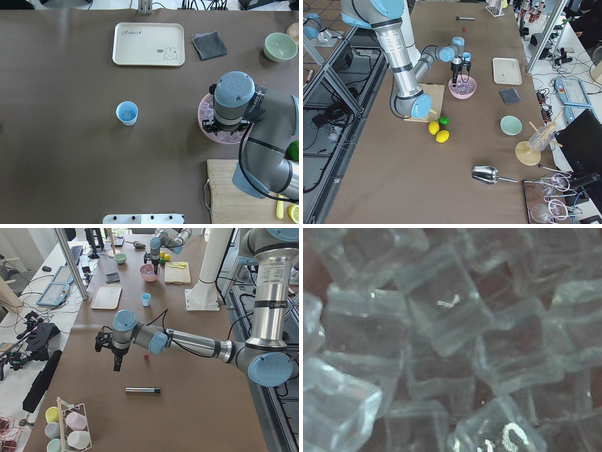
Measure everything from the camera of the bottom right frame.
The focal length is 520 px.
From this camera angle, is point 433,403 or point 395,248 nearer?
point 395,248

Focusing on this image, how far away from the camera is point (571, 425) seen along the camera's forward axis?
7.14 inches

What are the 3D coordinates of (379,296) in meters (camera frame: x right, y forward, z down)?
(-0.022, 0.156, -0.013)

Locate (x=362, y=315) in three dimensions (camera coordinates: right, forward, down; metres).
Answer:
(-0.027, 0.155, -0.007)

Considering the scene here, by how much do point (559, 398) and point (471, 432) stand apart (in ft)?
0.11

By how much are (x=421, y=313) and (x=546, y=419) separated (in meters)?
0.06

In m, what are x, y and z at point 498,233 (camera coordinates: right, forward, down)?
(0.013, 0.160, -0.031)

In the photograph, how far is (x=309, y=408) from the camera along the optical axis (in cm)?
14.4

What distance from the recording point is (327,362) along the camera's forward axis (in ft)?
0.50

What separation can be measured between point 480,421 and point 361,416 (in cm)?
4.2

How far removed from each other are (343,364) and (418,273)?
35 millimetres

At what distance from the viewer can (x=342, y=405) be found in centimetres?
14.6

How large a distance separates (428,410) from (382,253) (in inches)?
2.15

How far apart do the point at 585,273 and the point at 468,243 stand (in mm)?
38

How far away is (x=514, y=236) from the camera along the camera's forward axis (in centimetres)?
16.1

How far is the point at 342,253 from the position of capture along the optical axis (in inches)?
5.84

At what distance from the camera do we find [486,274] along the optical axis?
168 millimetres

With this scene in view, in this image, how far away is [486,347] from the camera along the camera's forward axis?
0.557ft

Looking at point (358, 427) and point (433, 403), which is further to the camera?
point (433, 403)

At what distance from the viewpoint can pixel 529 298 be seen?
6.70 inches
